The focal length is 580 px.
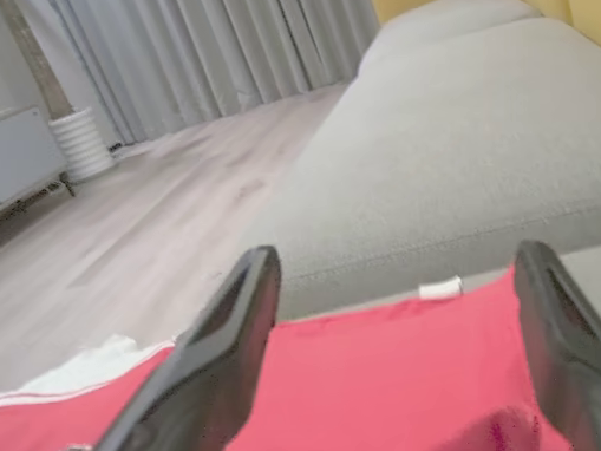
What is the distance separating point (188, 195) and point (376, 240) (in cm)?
188.1

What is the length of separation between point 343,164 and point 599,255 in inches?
16.58

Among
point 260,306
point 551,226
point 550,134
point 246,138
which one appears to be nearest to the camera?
point 260,306

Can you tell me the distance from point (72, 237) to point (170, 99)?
175.8cm

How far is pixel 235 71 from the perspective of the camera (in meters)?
3.728

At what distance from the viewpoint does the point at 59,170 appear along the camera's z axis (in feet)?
9.802

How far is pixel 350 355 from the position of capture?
332mm

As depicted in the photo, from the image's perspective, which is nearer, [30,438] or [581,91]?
[30,438]

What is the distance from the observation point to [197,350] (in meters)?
0.088

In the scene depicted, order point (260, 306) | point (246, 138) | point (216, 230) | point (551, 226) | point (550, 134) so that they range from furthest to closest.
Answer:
point (246, 138) > point (216, 230) > point (550, 134) > point (551, 226) > point (260, 306)

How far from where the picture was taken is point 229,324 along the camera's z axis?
9.2 centimetres

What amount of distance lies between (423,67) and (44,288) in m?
1.410

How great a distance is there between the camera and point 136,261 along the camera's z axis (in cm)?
185.6

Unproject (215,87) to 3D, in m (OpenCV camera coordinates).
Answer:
(-0.529, -0.877, 3.802)

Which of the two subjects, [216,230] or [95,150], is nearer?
[216,230]

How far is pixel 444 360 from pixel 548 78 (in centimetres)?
62.5

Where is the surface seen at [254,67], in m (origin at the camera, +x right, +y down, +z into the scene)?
(-0.279, -0.987, 3.696)

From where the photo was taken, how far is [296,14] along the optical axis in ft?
11.498

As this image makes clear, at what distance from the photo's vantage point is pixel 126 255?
193.5cm

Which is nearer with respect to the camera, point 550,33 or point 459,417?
point 459,417

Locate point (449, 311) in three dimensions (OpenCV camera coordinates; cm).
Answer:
(8.7, 5.1, 33.4)

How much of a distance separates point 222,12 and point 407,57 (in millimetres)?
2541

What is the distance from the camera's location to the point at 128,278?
174.3 cm
